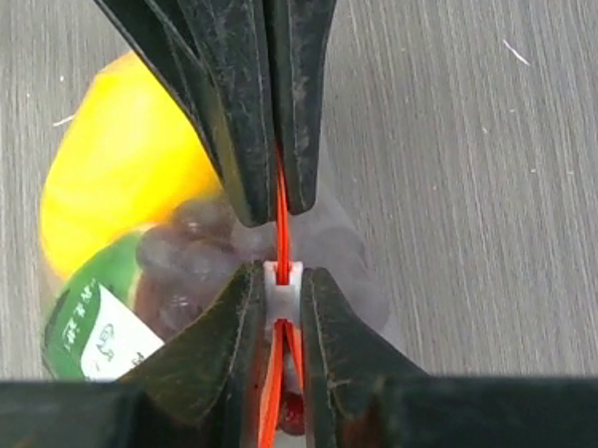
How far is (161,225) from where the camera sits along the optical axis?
0.225m

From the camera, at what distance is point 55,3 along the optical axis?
15.63 inches

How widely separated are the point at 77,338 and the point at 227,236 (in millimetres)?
63

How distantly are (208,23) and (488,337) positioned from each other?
34.6 cm

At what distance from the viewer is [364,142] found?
16.16 inches

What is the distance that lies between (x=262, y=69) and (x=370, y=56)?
316mm

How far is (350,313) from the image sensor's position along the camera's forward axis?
111mm

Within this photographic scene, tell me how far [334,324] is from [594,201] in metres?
0.376

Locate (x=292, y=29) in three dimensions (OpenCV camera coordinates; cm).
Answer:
(-0.1, -3.6, 11.5)

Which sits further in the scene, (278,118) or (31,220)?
(31,220)

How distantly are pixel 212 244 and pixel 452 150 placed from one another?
0.814 feet

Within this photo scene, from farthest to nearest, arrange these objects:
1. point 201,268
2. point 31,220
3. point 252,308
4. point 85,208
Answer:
1. point 31,220
2. point 85,208
3. point 201,268
4. point 252,308

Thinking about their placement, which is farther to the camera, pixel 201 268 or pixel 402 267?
pixel 402 267

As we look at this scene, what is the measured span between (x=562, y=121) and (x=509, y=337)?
0.151 m

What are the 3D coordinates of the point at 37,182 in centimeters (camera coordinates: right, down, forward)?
(-16.2, -2.6, 38.4)

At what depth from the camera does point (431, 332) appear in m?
0.402

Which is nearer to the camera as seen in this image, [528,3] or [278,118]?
[278,118]

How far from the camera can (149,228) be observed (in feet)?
0.729

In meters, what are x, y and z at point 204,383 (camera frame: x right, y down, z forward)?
(-0.012, 0.020, 0.079)

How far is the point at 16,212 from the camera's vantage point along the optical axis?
38.1 cm

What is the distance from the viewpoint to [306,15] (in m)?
0.115

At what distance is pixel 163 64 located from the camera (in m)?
0.142

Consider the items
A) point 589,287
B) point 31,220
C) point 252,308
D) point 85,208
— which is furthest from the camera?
point 589,287
